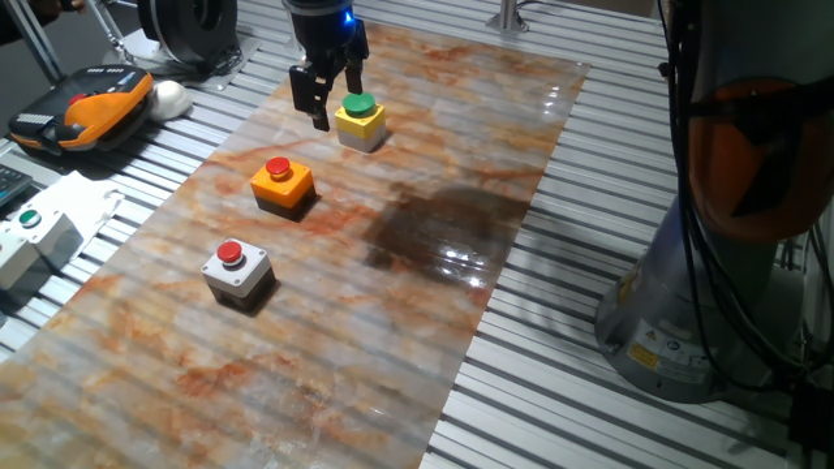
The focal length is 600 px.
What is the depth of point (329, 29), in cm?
71.0
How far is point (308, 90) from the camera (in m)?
0.735
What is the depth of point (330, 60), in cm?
75.6
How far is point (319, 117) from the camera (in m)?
0.786
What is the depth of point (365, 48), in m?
0.827
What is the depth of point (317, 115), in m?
0.782
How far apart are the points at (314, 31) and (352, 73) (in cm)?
13.2
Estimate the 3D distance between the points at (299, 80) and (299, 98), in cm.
2.9
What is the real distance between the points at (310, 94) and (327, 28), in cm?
8.2
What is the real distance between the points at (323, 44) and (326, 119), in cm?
10.4
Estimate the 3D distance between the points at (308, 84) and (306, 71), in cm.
1.6
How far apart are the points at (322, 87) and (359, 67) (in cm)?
8.7
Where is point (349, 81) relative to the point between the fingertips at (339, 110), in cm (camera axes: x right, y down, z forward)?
1.3, -4.3, 1.3
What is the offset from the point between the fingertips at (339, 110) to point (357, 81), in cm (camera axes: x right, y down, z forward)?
2.5, -4.2, 0.6
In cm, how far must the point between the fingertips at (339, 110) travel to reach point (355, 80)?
4.9
